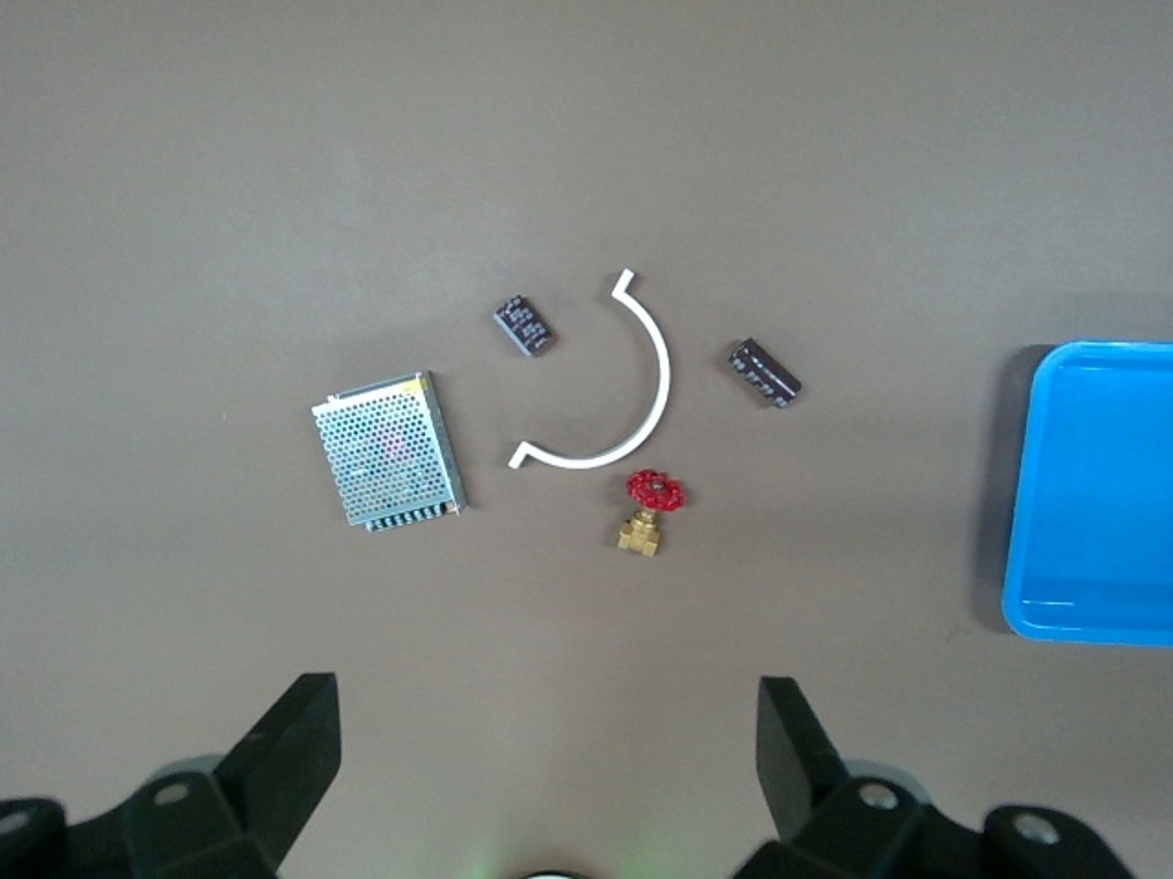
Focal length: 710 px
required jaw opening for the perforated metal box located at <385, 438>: 10.5 cm
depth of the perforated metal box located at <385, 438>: 61.5 cm
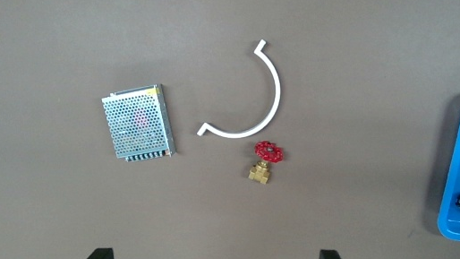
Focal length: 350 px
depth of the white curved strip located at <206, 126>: 61.2 cm
